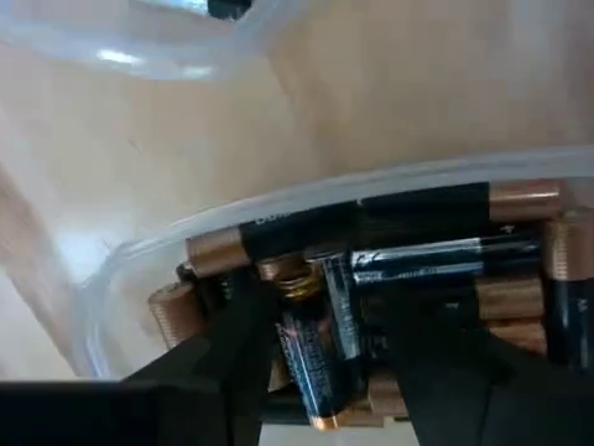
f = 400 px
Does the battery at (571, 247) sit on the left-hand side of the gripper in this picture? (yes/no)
No
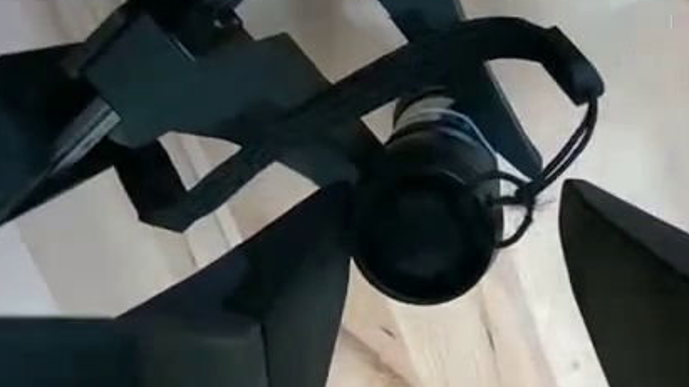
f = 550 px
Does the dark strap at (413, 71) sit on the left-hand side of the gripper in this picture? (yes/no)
Yes
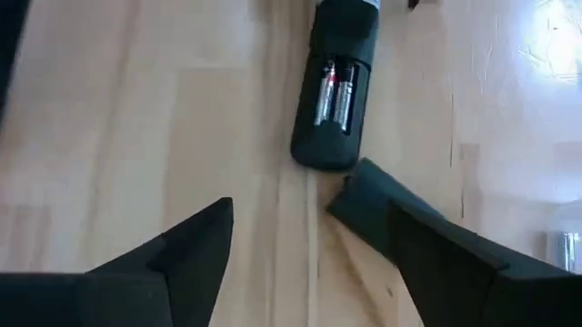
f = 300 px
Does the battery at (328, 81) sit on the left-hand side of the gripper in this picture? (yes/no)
No
